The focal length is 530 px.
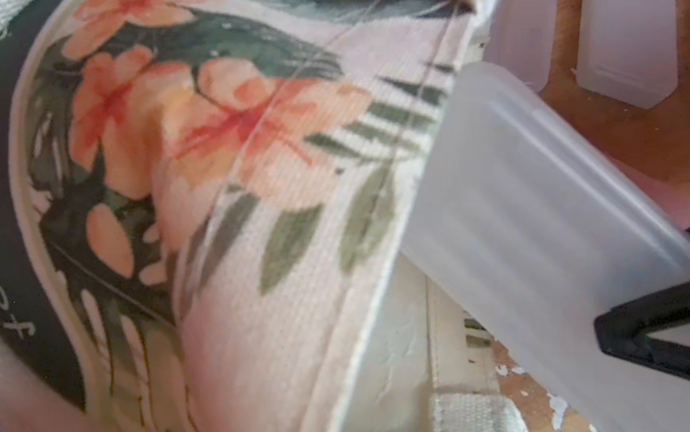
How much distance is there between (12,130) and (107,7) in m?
0.05

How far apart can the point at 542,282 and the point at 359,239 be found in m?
0.15

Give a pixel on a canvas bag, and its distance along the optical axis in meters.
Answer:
(247, 232), 0.099 meters

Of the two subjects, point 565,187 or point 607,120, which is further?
point 607,120

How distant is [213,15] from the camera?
5.47 inches

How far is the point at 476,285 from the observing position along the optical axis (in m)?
0.24

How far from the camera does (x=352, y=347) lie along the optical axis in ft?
0.28

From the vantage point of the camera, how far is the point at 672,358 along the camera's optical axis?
0.21 metres

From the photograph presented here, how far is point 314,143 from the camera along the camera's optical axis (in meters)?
0.11

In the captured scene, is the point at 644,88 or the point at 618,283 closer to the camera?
the point at 618,283

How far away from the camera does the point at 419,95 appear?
11.9 cm

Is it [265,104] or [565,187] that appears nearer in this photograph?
[265,104]

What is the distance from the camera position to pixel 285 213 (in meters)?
0.10

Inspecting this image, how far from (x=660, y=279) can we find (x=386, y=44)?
146mm

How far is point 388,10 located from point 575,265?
0.429 ft

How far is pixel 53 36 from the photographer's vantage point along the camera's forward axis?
15.4 centimetres

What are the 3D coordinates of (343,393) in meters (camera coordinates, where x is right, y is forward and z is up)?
(-0.001, 0.083, -0.026)

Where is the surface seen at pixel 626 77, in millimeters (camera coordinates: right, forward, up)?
(216, 453, 100)

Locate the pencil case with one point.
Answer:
(574, 248)
